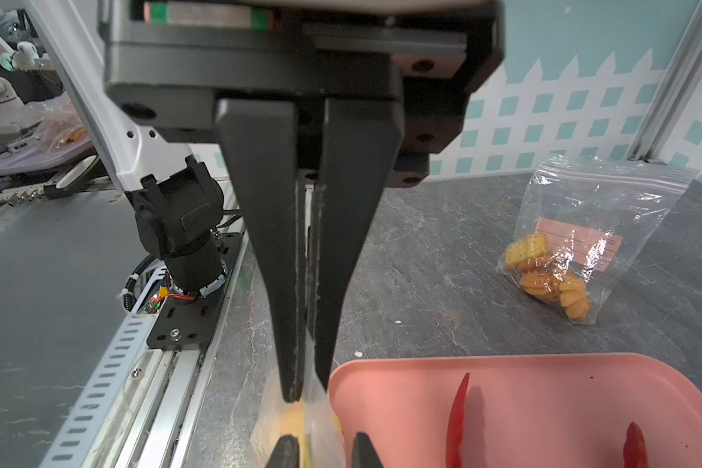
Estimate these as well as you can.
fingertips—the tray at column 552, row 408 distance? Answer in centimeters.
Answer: That's about 27.0 cm.
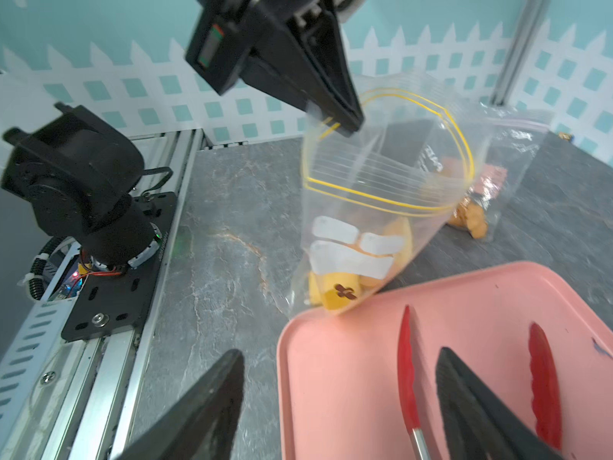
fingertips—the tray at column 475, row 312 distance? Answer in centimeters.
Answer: That's about 22.2 cm.
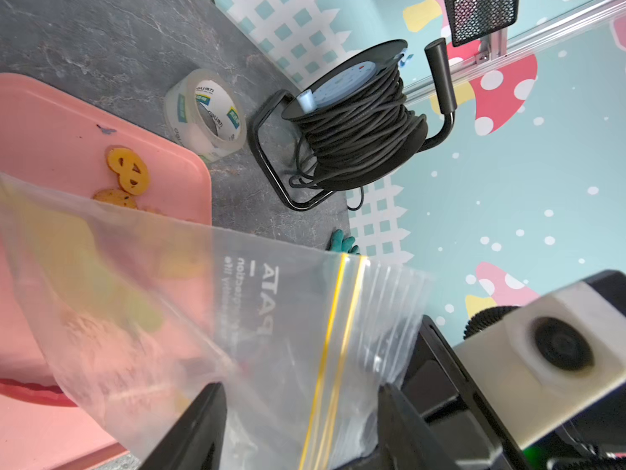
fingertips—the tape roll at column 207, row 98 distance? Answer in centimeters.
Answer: That's about 41.8 cm.
